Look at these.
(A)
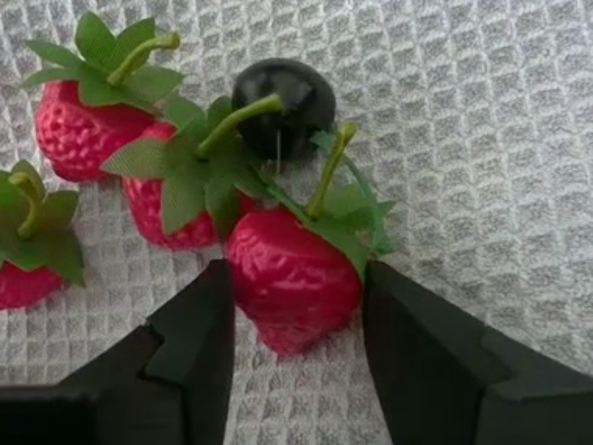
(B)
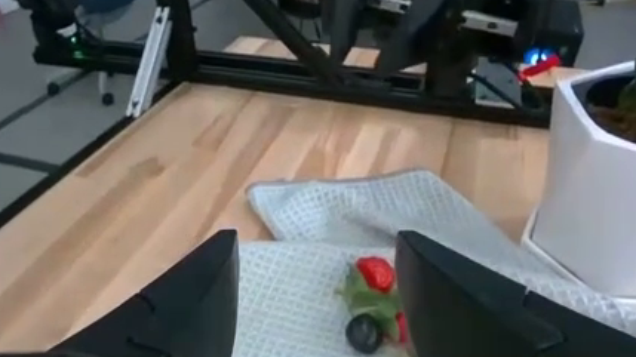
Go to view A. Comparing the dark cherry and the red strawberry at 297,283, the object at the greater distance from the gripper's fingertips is the dark cherry.
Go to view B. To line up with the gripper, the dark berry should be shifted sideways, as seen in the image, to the left.
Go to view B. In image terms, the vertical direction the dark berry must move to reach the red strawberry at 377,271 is up.
